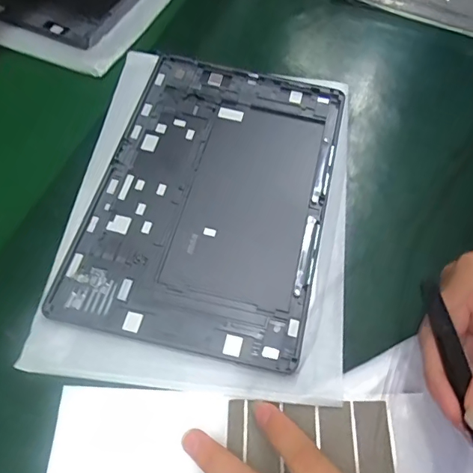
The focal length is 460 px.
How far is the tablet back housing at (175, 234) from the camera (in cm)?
34.5
